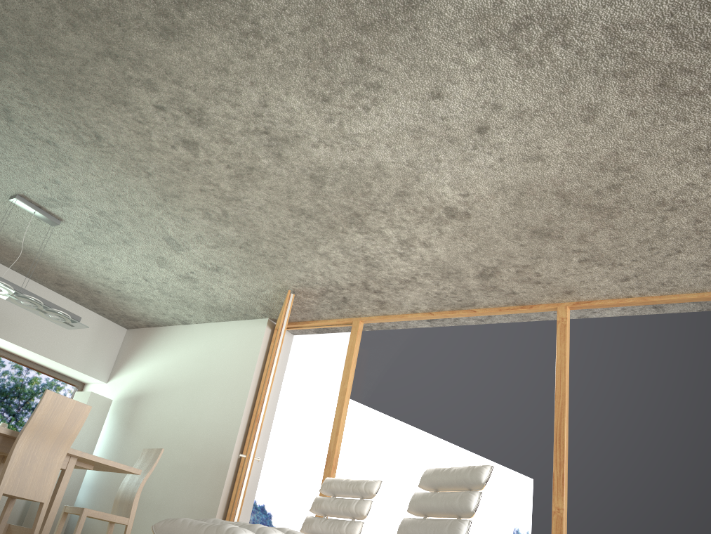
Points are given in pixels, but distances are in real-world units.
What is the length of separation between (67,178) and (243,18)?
2.30 meters

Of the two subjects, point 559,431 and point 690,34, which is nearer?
point 690,34

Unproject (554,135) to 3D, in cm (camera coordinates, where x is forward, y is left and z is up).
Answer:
(317, -102, 67)

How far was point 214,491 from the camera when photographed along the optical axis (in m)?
5.54

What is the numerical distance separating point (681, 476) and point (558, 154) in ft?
7.16

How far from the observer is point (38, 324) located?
21.3ft

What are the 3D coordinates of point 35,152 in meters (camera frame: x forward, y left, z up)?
(4.22, 2.18, 0.78)

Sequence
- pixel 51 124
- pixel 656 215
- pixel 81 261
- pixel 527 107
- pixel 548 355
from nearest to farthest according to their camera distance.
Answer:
pixel 527 107 → pixel 656 215 → pixel 51 124 → pixel 548 355 → pixel 81 261

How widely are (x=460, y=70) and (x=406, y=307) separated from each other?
2810 mm

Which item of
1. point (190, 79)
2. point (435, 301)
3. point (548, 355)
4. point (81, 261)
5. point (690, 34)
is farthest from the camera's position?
point (81, 261)

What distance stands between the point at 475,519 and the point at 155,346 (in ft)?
13.4

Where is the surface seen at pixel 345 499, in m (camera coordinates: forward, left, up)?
(4.49, 0.07, -1.66)

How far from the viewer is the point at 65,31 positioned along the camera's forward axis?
3.13m

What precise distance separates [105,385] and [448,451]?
167 inches

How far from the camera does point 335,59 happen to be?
2.97m

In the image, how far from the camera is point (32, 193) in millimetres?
4762

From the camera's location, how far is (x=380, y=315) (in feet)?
18.6

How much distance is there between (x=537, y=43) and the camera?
8.79 feet

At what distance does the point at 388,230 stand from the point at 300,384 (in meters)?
18.4

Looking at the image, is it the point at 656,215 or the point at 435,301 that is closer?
the point at 656,215

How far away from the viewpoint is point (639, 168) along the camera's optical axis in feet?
10.8

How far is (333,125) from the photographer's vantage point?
3412 millimetres

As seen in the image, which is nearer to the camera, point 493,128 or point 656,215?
point 493,128
